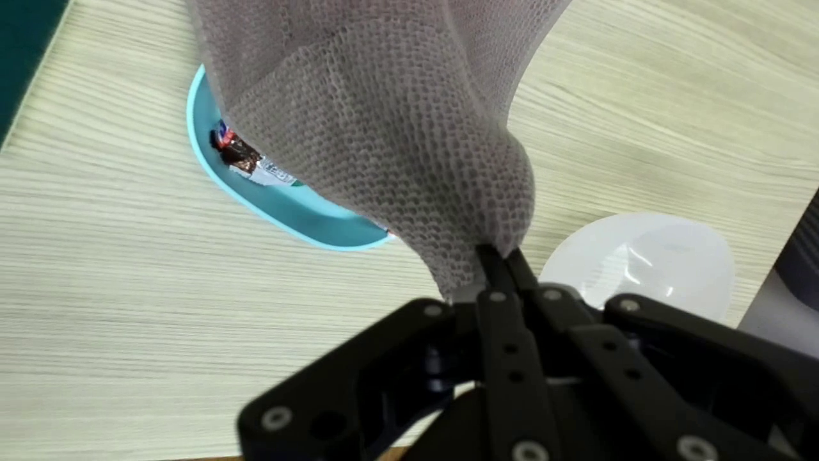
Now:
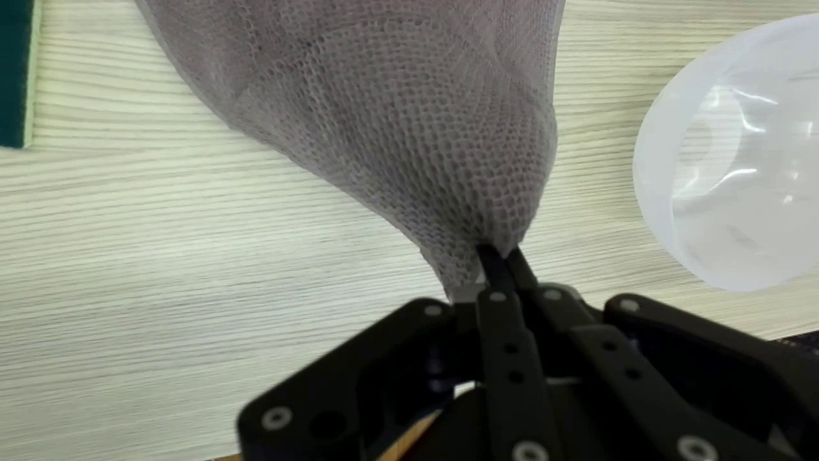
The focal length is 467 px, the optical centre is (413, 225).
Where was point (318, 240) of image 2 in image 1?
[258, 289]
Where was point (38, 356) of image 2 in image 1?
out of view
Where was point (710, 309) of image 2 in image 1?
hidden
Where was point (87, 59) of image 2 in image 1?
[87, 90]
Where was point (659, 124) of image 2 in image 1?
[564, 265]
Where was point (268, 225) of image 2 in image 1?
[215, 268]
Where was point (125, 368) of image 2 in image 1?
[31, 369]
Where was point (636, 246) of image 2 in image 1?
hidden
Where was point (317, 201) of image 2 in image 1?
[267, 256]
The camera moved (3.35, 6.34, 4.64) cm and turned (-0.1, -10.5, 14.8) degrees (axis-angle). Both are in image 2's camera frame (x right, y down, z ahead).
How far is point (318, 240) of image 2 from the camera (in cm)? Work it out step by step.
Same point in image 1: (258, 289)
Lens distortion: small
Corrected for the turn = (258, 289) rotated by (0.1, 10.5, -14.8) degrees = (368, 311)
Disparity in y = 311 - 240 = 71 px
Pixels from centre = 311 - 225 = 86 px
Depth = (focal length · move down - pixels from centre · move ahead) / disparity = (467 · 6.34 - 86 · 4.64) / 71 = (2960.78 - 399.04) / 71 = 2561.74 / 71 = 36.1 cm
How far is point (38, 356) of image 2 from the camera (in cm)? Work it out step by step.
Same point in image 1: out of view, so can't triangulate
Estimated depth ≈ 33.8 cm
